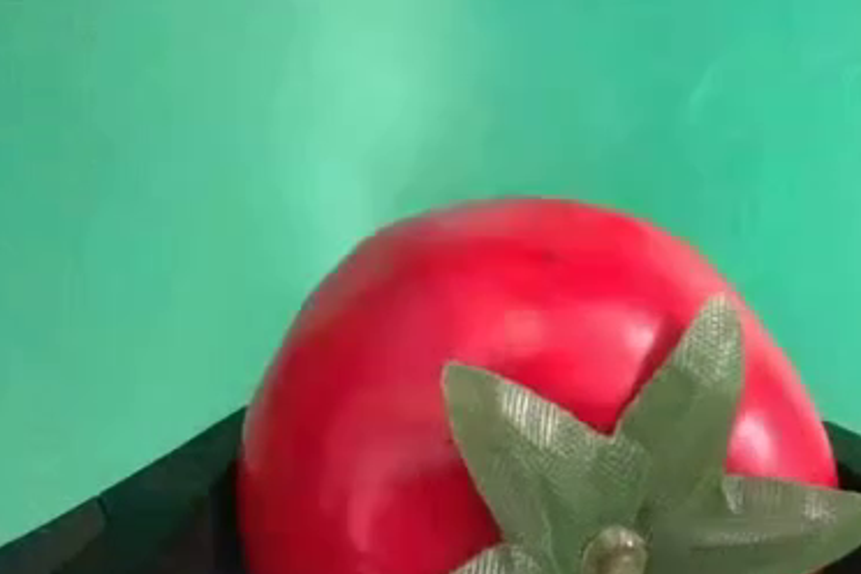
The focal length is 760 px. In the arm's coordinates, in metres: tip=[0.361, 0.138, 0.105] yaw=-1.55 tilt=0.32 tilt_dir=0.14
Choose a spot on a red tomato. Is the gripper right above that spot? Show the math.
Red tomato: pixel (524, 459)
Where the gripper would land: (540, 446)
Gap right in the picture ≈ -0.004 m
Gap up in the picture ≈ 0.007 m
Picture right, in the arm's axes = (cos(yaw), sin(yaw)) = (cos(-1.55), sin(-1.55)) = (0.021, -1.000)
Picture up, in the arm's axes = (-sin(yaw), cos(yaw)) = (1.000, 0.021)
Move = gap right × picture right + gap up × picture up = -0.004 × (0.021, -1.000) + 0.007 × (1.000, 0.021) = (0.007, 0.004) m
Target = tip + move = (0.361, 0.138) + (0.007, 0.004) = (0.368, 0.142) m
Distance to move = √(0.007² + 0.004²) = 0.008 m
Lined up (within 0.02 m)? 0.008 < 0.02, so yes
